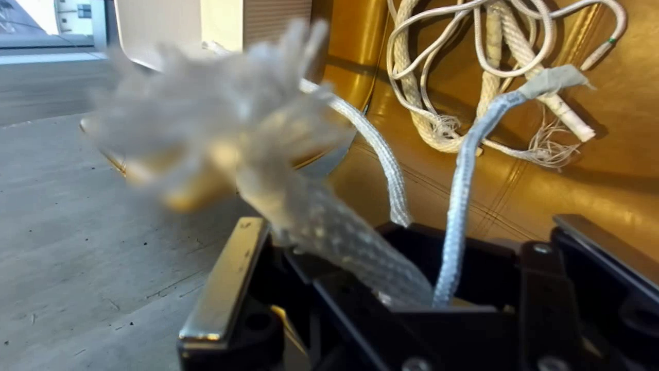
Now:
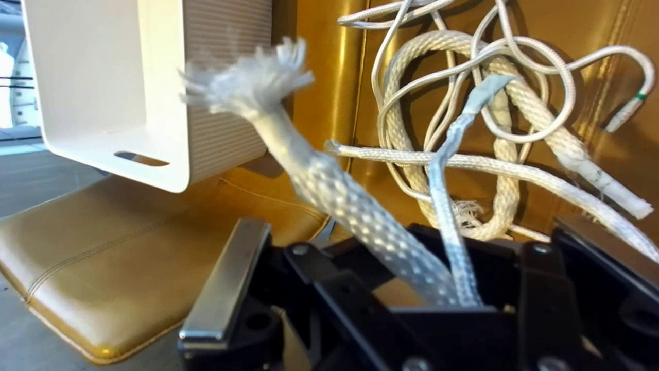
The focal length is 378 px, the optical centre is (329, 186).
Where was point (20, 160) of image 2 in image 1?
[75, 67]
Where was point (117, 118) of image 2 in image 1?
[177, 33]
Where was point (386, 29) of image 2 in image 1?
out of view
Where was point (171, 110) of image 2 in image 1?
[223, 28]
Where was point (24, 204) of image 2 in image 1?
[83, 109]
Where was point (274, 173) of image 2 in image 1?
hidden
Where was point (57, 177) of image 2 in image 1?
[110, 86]
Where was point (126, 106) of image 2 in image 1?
[185, 23]
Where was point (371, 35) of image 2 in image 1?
out of view
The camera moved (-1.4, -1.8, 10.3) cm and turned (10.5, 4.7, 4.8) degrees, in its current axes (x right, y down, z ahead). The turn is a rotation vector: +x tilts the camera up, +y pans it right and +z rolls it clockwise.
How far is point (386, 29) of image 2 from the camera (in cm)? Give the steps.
Match in image 1: out of view, so can't triangulate
Depth by eye ≈ 40.0 cm
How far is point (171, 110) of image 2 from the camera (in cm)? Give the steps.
Match in image 1: (223, 28)
Lens distortion: small
With the camera's turn undone = (223, 28) rotated by (-10.5, -4.7, -4.8) degrees = (186, 111)
Disparity in x = 186 − 171 = 15 px
Pixels from centre = 186 − 329 = -143 px
Depth = (focal length × move right − pixels from centre × move ahead) ÷ disparity = (378 × (-1.4) − (-143) × 10.3) ÷ 15 = (-529.2 − (-1472.9)) ÷ 15 = 943.7 ÷ 15 = 62.9 cm
